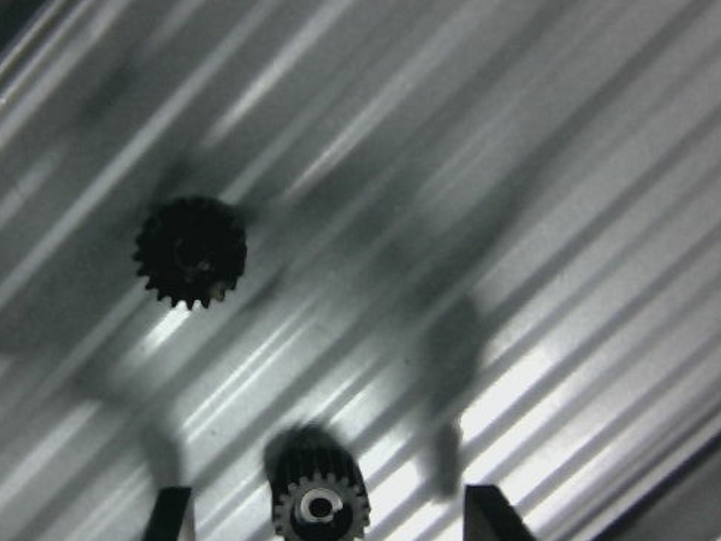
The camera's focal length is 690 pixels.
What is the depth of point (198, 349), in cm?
14.7
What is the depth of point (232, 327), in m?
0.146
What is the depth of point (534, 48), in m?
0.135
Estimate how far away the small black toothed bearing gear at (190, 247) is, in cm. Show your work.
Actual size ~ 2.2 cm
Endpoints: (190, 197), (190, 308)
Size in the image = 308 - 197 = 111 px
Distance = focal length * actual size / size in the image = 690 * 2.2 / 111 = 13.7 cm
